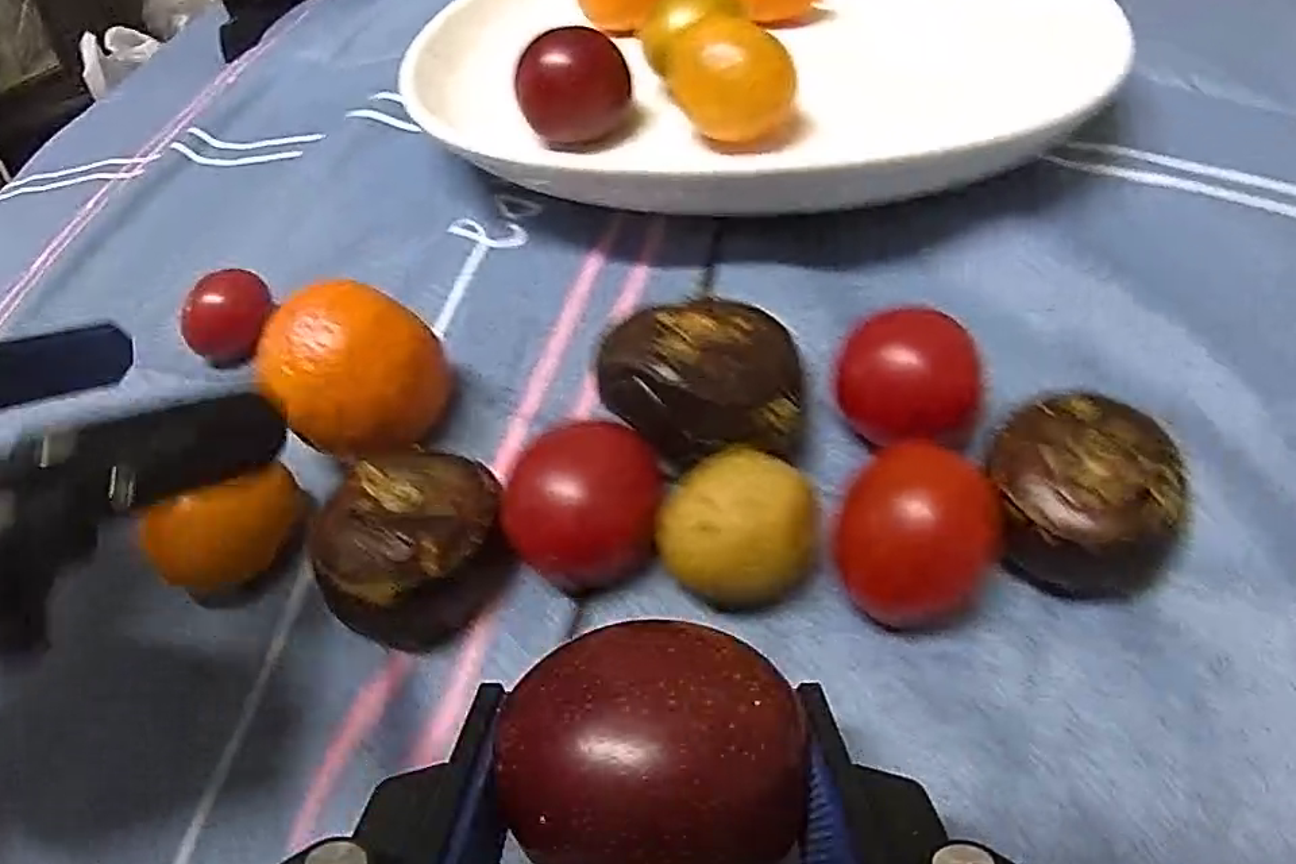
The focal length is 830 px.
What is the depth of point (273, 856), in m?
0.136
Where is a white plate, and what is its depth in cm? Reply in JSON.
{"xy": [952, 49], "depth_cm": 26.0}
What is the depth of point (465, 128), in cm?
25.0
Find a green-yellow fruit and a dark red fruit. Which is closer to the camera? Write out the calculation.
Green-yellow fruit: pixel (733, 524), depth ≈ 13.9 cm
Dark red fruit: pixel (569, 80), depth ≈ 22.5 cm
Compare the depths: 13.9 < 22.5
Answer: green-yellow fruit
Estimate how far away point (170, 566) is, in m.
0.161
